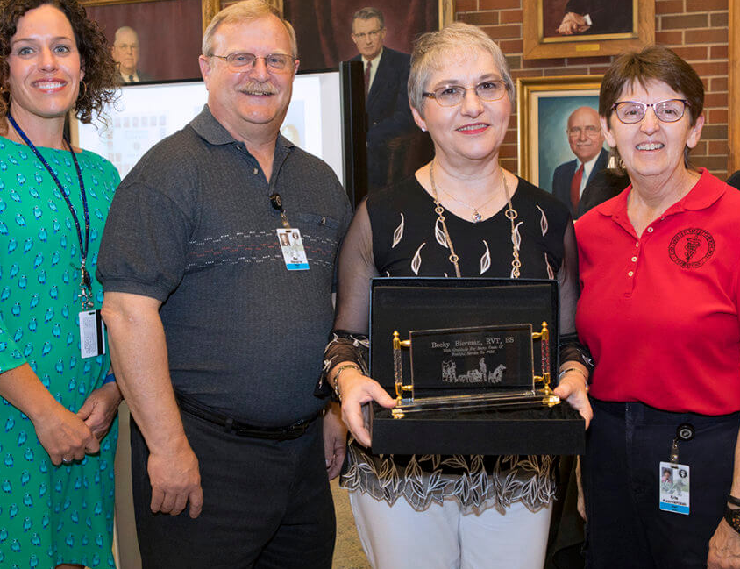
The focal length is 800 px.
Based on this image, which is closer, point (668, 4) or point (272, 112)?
point (272, 112)

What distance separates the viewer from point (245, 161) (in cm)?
189

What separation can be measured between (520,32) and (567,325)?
131 inches

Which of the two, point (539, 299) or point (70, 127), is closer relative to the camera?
point (539, 299)

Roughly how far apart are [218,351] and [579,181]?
338 cm

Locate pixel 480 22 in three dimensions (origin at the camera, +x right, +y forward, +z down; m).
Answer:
(0.66, 4.81, -1.57)

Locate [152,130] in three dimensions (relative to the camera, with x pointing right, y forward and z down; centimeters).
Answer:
(-103, 381, -73)

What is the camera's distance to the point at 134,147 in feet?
12.7

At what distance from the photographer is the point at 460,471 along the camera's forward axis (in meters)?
1.63

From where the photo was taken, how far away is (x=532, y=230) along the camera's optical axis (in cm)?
174

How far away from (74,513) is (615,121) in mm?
1592

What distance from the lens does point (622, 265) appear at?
1.81 metres

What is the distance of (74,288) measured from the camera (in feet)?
6.15

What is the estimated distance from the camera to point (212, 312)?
5.86 ft

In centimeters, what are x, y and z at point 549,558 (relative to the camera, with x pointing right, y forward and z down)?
(50, 222, 76)

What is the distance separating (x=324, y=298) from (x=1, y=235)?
0.73 metres

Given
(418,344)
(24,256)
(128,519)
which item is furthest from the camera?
(128,519)

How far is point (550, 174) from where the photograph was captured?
474 cm

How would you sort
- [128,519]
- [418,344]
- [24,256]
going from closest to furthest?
[418,344]
[24,256]
[128,519]

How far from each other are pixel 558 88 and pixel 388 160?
1.07m

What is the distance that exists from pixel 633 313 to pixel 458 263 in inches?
15.8

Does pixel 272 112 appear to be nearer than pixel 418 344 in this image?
No

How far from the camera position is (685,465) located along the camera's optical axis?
170 centimetres
